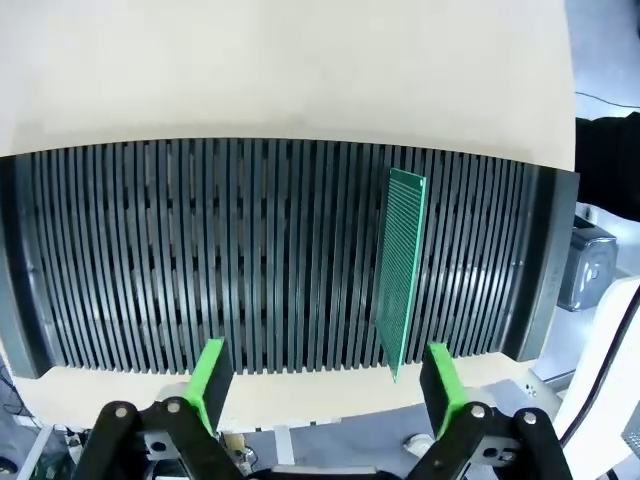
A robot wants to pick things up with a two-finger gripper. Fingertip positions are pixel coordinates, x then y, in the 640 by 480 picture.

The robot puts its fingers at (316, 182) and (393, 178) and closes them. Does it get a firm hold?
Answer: No

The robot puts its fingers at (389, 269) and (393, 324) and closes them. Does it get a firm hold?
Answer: No

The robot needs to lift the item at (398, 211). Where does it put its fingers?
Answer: [[373, 252], [416, 273]]

